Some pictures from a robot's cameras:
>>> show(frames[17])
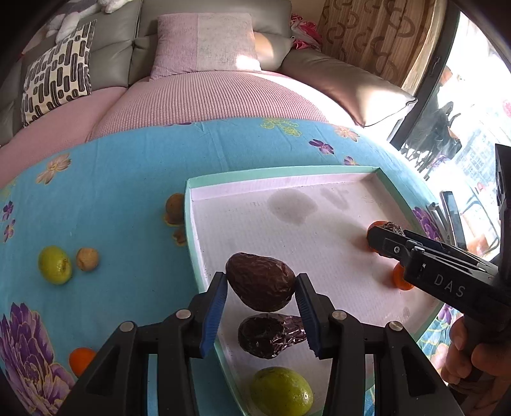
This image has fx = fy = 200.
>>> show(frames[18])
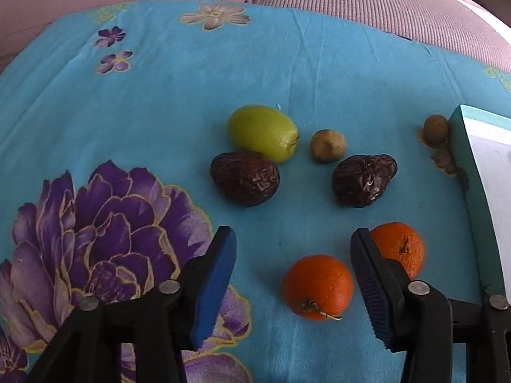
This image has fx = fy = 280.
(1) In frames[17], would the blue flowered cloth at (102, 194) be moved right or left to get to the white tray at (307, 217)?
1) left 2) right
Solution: 2) right
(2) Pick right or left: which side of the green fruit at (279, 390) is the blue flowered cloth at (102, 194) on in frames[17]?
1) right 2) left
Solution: 2) left
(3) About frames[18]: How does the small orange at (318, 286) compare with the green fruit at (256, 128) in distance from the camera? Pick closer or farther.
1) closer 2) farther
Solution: 1) closer
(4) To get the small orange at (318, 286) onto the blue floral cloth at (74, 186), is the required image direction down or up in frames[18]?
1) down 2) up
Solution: 2) up
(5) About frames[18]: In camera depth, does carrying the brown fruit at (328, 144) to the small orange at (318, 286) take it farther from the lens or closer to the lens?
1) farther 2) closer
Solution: 2) closer
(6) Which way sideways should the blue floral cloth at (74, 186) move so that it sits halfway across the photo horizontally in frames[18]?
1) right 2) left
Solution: 1) right
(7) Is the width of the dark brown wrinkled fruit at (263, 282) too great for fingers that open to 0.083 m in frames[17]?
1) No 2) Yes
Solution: 1) No
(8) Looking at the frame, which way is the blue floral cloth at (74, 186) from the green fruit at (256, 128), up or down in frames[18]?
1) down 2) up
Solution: 1) down
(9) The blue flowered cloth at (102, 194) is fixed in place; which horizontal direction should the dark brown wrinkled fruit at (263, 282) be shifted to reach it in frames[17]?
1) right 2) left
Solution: 2) left
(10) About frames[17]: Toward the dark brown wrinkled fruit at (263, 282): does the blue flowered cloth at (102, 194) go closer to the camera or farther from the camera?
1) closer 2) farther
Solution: 1) closer
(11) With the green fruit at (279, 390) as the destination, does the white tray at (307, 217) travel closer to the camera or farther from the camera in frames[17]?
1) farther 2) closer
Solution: 2) closer
